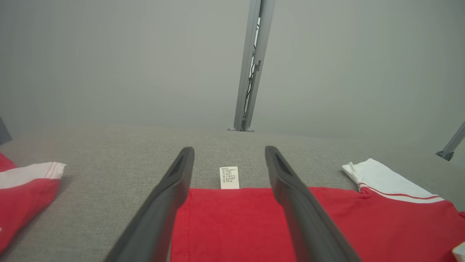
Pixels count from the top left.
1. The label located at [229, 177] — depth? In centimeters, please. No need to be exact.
Looks like 24 centimeters.
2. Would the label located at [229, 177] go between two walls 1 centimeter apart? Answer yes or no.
No.
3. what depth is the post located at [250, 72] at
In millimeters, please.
It's about 636 millimeters away.
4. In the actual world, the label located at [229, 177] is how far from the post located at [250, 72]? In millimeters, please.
About 494 millimeters, straight-line.
